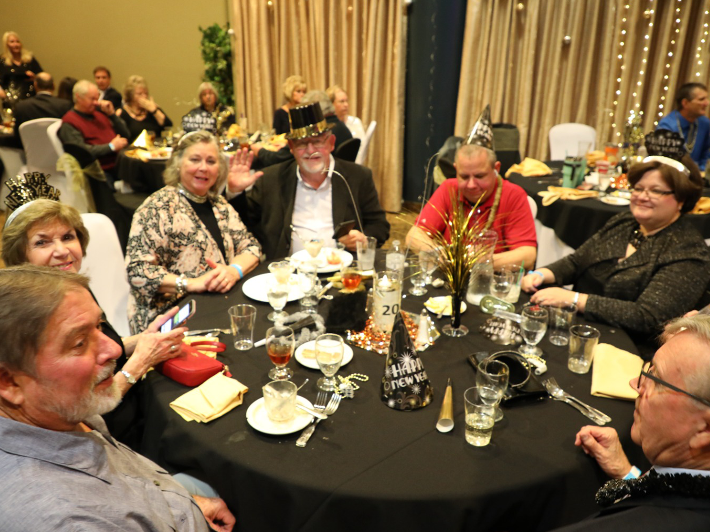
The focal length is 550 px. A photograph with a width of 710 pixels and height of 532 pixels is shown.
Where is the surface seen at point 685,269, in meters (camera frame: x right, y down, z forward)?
(1.40, 0.01, 2.33)

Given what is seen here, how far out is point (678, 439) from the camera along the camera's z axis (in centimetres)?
125

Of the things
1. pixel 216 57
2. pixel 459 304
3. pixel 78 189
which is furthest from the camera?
pixel 216 57

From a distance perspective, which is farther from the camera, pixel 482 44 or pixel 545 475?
pixel 482 44

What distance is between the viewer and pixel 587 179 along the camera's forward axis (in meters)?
4.61

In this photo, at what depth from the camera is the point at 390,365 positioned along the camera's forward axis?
5.59ft

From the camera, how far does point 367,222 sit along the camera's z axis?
142 inches

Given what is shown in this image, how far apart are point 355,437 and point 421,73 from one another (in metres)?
5.55

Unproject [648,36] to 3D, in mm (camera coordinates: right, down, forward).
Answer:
(3118, -2437, 5864)

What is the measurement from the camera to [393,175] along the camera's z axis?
690 cm

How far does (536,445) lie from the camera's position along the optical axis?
5.08 feet

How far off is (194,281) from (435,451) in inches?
57.0

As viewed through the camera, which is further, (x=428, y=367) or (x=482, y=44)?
(x=482, y=44)

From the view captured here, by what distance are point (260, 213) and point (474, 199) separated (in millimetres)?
1397

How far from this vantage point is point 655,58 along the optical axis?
5937mm

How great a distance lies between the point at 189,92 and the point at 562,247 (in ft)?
23.1

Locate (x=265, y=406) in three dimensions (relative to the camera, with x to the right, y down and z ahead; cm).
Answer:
(-27, 43, 166)

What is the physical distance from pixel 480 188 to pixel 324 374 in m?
1.59

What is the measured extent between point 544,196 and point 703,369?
3154mm

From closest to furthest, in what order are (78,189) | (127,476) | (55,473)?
(55,473) → (127,476) → (78,189)

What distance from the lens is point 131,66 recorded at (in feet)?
29.8

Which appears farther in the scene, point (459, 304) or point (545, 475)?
point (459, 304)

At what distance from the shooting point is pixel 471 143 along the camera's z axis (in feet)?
10.4
